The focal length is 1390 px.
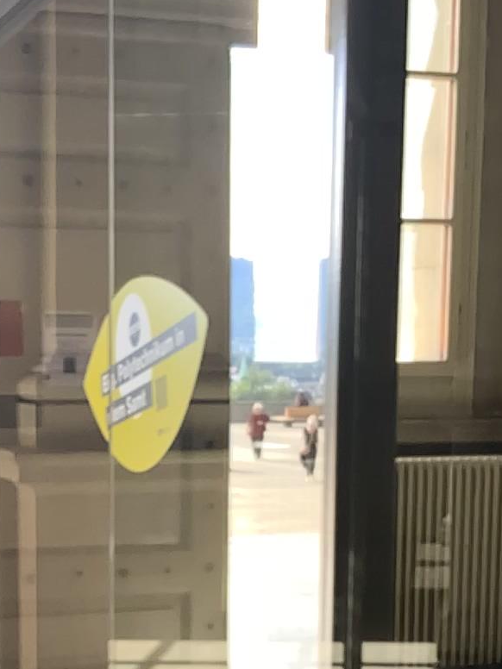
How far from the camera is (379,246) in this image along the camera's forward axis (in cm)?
161

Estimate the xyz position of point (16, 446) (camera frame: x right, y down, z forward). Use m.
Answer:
(-0.71, 0.34, 4.15)

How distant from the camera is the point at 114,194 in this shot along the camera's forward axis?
14.1 ft

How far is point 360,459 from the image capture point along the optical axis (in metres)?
1.60

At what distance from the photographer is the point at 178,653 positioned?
426cm

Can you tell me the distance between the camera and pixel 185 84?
437cm

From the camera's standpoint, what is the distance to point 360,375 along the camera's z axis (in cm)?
161

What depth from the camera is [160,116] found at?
14.3ft

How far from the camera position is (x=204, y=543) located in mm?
4285

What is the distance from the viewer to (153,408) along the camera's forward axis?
2.21 metres

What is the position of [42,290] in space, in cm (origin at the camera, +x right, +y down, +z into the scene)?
(-63, -13, 425)
